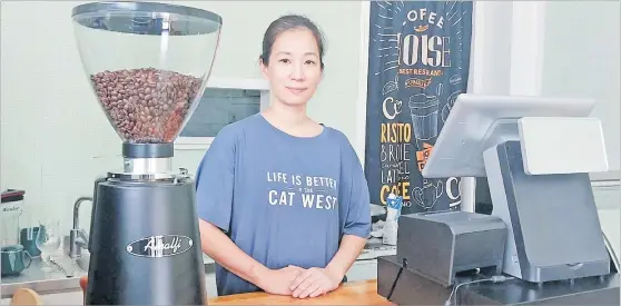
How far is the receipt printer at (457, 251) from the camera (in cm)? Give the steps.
Opposite edges: (396, 248), (504, 248)
Physical size ≈ 20.3 cm
Size in pixels = 504 − 396 = 108 px
Focal length ≈ 600 px
Distance = focal length × physical size ÷ size in pixels = 600 × 20.3 ÷ 108 = 112.8 cm
